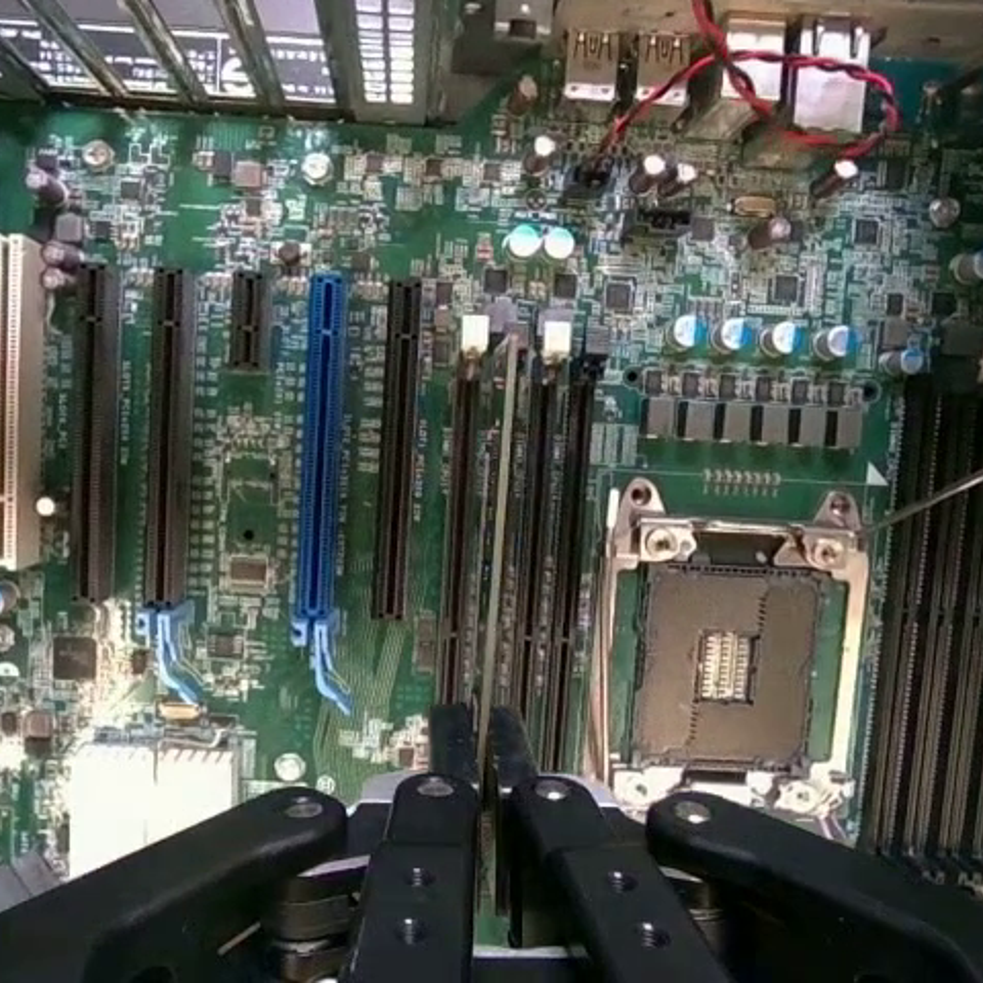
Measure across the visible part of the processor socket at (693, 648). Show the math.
Real size: about 7.7 cm
Endpoints: (593, 642), (861, 658)
Apparent size = sqrt((861 - 593)^2 + (658 - 642)^2) = 268 px
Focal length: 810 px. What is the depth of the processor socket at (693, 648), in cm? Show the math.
Depth = focal length * real size / apparent size = 810 * 7.7 / 268 = 23.3 cm
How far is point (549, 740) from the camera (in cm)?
22.4
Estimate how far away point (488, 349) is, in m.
0.214
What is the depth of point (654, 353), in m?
0.218
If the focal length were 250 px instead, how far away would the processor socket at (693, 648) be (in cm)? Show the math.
Depth = focal length * real size / apparent size = 250 * 7.7 / 268 = 7.2 cm
